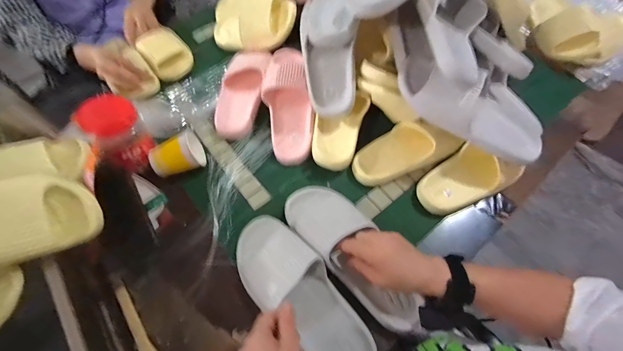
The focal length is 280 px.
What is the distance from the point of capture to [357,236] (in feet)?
1.399

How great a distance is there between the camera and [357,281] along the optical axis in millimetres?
438

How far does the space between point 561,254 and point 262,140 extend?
1.273 meters

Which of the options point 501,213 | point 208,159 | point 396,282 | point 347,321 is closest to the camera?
point 396,282

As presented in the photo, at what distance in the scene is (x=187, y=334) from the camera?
44.1 cm

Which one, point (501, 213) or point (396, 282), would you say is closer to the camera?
point (396, 282)

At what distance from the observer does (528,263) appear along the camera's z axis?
1131 mm

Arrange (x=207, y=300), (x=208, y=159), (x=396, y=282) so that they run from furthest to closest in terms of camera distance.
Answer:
(x=208, y=159) > (x=207, y=300) > (x=396, y=282)

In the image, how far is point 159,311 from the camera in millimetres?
461

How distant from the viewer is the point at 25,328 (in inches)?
18.31

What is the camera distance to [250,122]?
2.013ft

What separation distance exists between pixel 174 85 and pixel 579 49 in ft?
3.230

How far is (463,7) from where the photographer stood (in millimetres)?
511

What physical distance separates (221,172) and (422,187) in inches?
15.35

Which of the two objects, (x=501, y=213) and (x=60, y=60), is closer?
(x=501, y=213)

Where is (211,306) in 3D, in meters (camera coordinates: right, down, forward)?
(-0.161, 0.209, 0.458)

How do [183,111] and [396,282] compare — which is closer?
[396,282]

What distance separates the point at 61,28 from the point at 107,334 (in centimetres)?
75.7

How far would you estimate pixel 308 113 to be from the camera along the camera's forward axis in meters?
0.568

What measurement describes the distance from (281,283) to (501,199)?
419mm

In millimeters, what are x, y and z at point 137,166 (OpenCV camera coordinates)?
(-330, -16, 539)

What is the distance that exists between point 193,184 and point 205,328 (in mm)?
258

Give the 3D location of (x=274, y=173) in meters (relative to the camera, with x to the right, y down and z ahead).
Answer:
(-0.075, -0.004, 0.573)
